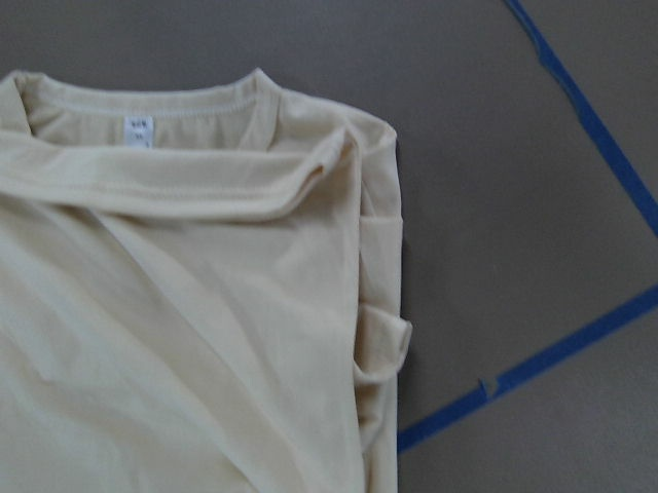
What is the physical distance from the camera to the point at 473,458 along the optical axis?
26.5 cm

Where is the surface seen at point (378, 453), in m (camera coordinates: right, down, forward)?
(0.026, 0.113, 0.258)

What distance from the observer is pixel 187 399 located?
0.893 feet

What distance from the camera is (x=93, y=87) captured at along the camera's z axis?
326 millimetres

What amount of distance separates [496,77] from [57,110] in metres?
0.281

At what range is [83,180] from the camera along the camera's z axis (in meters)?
0.292

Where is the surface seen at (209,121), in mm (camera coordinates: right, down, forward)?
(-76, -77, 298)

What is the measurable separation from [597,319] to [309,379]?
0.159 m

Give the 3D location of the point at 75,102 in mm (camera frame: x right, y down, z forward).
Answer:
(-167, -94, 312)

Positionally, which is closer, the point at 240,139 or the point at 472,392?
the point at 472,392

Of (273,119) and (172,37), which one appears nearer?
(273,119)

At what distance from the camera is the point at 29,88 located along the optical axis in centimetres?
31.5

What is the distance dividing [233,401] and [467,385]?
5.20 inches

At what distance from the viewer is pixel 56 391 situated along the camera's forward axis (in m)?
0.291

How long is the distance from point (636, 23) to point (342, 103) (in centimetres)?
17.3

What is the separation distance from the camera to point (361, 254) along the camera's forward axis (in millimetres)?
271

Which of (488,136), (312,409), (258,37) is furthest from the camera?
(258,37)

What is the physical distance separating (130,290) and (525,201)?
0.241 meters

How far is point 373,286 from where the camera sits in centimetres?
26.8

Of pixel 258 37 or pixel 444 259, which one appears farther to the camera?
pixel 258 37

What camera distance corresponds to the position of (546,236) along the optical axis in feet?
0.876

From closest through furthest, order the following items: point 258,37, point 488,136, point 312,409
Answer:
point 312,409 < point 488,136 < point 258,37

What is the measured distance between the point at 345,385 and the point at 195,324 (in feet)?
0.312
